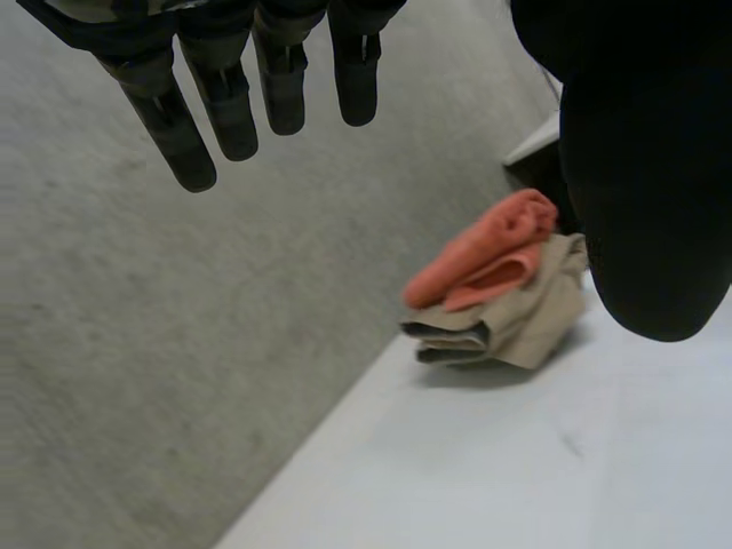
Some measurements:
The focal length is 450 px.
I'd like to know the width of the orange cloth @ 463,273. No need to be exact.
The width across the orange cloth @ 463,273 works out to 10cm.
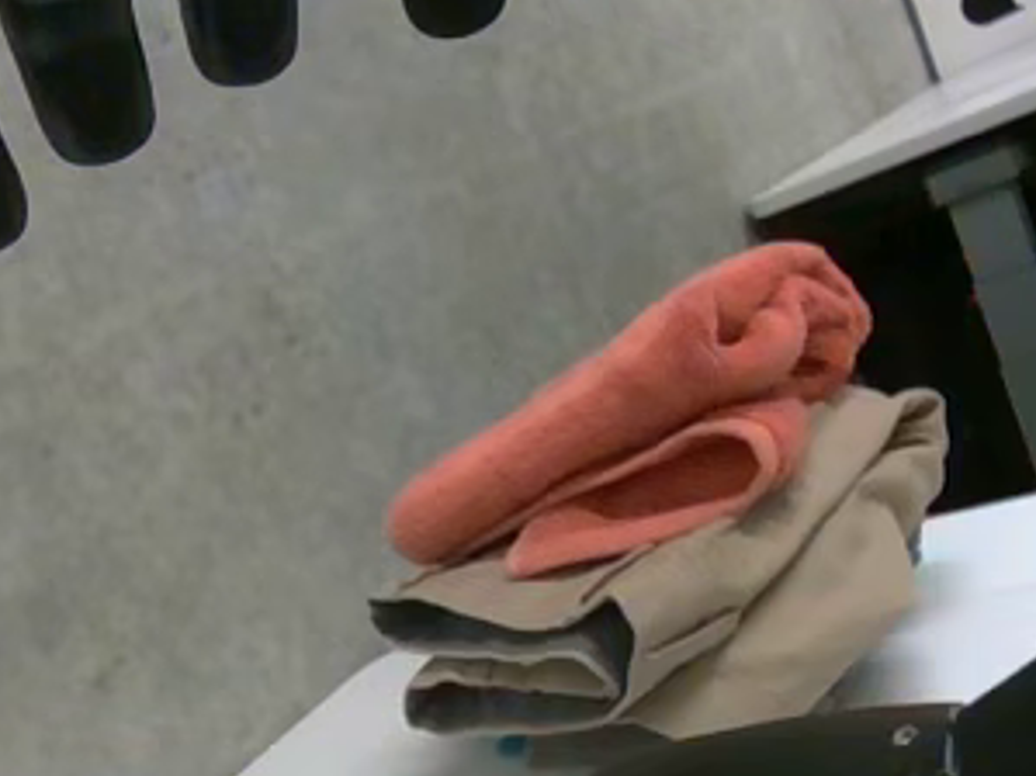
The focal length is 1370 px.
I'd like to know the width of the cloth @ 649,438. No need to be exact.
The width across the cloth @ 649,438 works out to 9cm.
